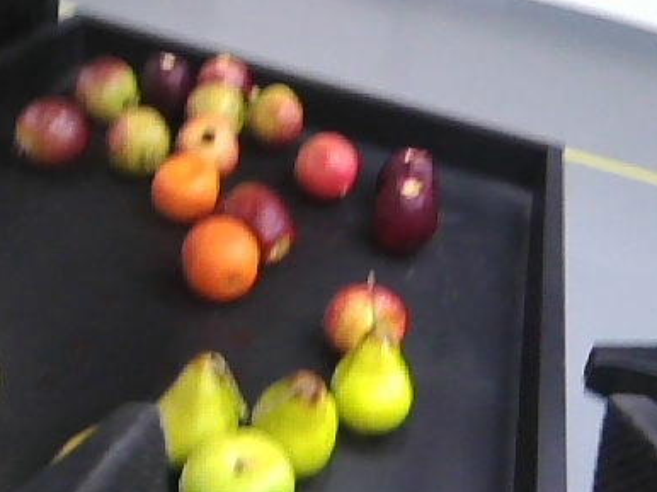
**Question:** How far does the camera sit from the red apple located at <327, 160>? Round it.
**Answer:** approximately 41 in

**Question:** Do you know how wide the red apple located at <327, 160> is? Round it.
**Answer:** approximately 3 in

